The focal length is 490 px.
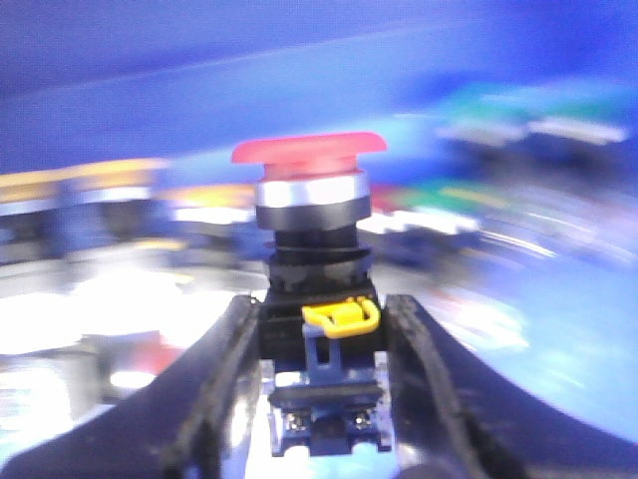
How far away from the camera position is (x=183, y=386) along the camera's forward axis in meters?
0.072

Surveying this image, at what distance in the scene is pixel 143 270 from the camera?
233mm

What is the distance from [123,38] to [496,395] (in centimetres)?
22.3

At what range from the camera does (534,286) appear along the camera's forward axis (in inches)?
10.19

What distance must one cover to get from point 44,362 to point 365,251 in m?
0.191

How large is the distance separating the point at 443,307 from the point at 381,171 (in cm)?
7.6

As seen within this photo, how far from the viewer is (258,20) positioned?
237 millimetres

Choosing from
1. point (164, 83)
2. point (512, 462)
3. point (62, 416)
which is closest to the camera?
point (512, 462)

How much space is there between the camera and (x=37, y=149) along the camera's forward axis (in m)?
0.253

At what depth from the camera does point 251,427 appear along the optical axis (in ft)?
0.322

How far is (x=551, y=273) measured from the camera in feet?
0.850

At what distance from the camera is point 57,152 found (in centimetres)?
25.4

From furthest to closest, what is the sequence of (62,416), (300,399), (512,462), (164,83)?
(164,83) → (62,416) → (300,399) → (512,462)

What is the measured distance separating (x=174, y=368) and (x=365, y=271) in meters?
0.046

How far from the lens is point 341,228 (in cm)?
10.5

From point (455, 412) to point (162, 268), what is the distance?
19.1 cm

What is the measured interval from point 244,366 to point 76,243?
0.589ft

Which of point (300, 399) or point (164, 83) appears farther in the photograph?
point (164, 83)

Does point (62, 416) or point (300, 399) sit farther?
point (62, 416)

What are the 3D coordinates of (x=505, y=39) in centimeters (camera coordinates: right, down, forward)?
(10.0, -9.6, 26.5)

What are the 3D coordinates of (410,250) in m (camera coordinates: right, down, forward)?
(0.045, 0.017, 0.244)

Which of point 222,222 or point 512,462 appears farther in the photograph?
point 222,222

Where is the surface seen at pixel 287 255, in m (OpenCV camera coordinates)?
(-0.007, 0.008, 0.106)
